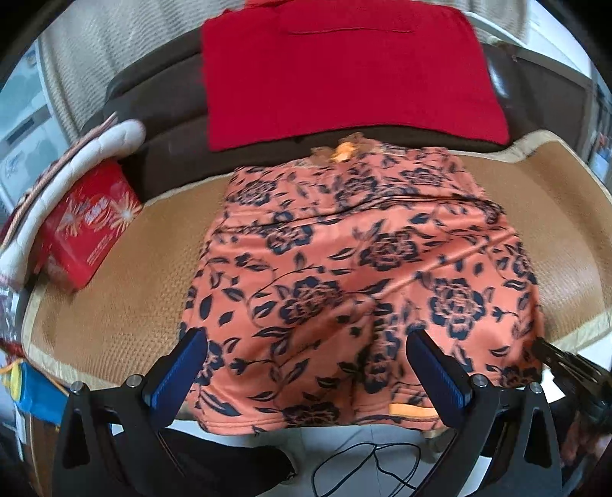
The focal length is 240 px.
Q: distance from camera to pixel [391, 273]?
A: 22.2 cm
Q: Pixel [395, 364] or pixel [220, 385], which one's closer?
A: Pixel [395, 364]
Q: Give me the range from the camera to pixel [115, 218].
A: 43.2 cm
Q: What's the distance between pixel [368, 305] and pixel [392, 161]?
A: 28.1 cm
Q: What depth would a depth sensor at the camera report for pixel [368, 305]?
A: 21.3 cm
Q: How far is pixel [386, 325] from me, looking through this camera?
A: 20.6 cm
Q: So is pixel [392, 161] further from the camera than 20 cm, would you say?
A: Yes
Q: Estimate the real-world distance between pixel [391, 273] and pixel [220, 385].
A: 21.7 cm
